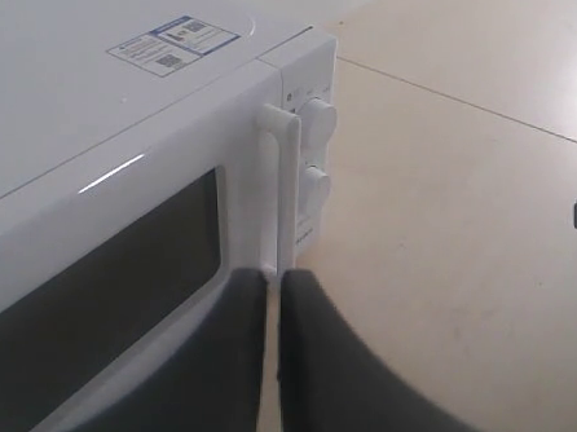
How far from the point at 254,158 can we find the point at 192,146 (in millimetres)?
54

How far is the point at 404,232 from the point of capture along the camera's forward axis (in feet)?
2.333

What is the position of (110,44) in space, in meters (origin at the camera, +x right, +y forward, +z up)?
(-0.147, 0.517, 0.141)

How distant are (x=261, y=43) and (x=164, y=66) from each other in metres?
0.081

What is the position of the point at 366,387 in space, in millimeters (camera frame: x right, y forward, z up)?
(9, 75, -19)

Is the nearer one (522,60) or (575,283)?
(575,283)

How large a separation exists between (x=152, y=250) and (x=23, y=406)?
12.3 centimetres

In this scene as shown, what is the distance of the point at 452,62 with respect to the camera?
3.297ft

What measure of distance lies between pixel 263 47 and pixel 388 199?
1.018 feet

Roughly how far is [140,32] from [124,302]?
233mm

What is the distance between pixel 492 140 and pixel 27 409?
0.644m

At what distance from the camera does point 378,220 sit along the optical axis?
28.59 inches

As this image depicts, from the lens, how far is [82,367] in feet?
1.445

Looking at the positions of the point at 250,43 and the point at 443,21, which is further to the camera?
the point at 443,21

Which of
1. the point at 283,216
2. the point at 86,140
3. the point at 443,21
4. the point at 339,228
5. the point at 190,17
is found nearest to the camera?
the point at 86,140

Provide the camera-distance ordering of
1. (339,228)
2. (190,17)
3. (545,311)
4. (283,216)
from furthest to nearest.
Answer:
(339,228) → (545,311) → (190,17) → (283,216)

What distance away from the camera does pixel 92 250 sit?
1.274 ft

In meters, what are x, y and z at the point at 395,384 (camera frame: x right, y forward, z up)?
(0.012, 0.074, -0.019)

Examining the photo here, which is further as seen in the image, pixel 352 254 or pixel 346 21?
pixel 346 21

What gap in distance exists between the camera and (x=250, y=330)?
92 millimetres

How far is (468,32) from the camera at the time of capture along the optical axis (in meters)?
1.085

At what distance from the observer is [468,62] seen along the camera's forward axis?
3.294 ft

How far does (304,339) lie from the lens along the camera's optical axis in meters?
0.088
